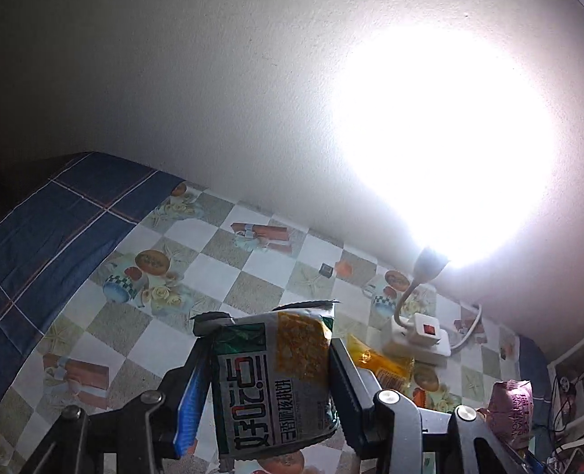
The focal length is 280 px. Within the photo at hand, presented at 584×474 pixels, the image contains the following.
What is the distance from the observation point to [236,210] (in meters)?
0.460

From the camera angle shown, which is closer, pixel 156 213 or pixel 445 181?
pixel 445 181

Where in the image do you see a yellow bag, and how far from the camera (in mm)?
[385,361], 285 mm

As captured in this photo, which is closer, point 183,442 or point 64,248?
point 183,442

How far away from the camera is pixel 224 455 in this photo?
0.081m

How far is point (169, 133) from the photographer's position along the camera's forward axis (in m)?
0.444

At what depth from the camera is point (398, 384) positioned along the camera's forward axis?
277 mm

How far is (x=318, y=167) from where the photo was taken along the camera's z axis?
0.421m

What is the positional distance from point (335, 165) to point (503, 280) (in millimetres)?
393

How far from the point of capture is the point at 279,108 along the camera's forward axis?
38.2cm

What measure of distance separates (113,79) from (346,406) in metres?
0.604

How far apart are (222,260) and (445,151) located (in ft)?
1.186

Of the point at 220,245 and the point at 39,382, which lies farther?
the point at 220,245

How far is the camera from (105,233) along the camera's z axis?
0.350m

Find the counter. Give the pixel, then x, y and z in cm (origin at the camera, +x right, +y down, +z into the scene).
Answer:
(160, 339), at (-14.8, 11.3, 27.0)

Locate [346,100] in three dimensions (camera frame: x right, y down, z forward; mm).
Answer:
(79, -192, 351)

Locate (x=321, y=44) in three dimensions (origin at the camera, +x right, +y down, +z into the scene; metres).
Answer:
(0.046, -0.265, 0.311)

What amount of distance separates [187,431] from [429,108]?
1.364 ft

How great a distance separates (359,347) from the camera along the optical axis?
0.294 meters

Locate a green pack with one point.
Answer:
[274, 384]
